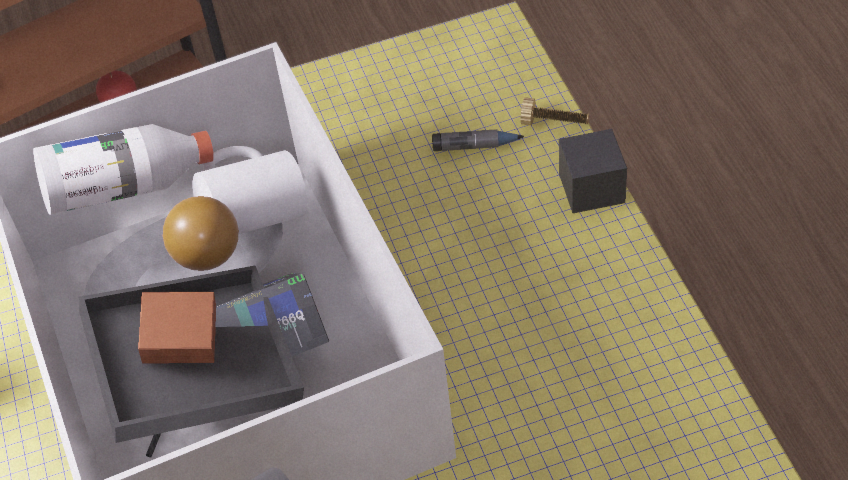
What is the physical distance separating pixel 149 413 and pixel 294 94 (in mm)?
349

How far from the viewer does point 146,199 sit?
1.422 metres

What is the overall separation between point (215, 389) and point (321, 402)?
0.120m

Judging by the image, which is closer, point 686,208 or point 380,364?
point 380,364

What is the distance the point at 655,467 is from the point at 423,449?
8.00 inches

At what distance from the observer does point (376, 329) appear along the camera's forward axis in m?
1.331

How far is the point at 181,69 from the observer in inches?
97.45

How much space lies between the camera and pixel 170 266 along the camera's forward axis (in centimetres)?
136.1

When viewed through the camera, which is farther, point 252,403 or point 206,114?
point 206,114

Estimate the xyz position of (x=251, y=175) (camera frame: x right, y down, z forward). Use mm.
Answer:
(-159, -59, 1288)

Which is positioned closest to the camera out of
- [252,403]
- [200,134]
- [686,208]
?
[252,403]

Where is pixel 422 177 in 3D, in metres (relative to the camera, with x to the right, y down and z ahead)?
(-0.002, -0.065, 1.453)

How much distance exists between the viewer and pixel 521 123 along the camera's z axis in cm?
148.0

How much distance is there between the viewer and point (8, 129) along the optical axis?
107.08 inches

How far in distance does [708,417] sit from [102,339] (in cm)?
53.5

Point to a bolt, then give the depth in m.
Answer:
[549,114], 1.471 m

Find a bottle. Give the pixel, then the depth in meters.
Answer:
(116, 165), 1.269 meters

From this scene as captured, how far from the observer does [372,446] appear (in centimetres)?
116.9

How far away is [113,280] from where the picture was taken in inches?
53.28
